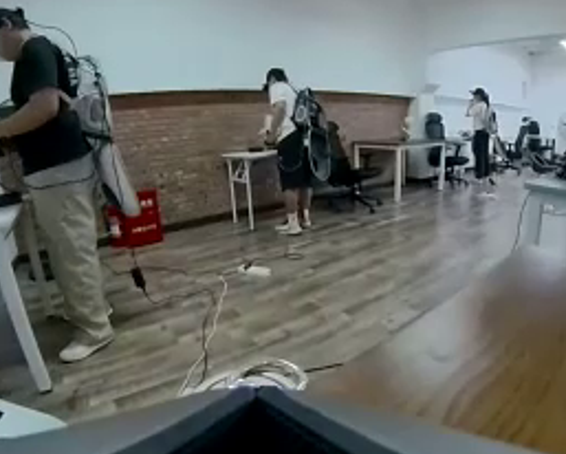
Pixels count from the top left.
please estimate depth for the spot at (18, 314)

1.10 metres or so.

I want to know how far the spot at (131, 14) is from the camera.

The spot at (131, 14) sits about 2.64 metres away.

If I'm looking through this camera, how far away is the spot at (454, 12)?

About 4.16 metres.

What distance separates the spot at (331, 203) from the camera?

The spot at (331, 203) sits about 4.23 metres away.

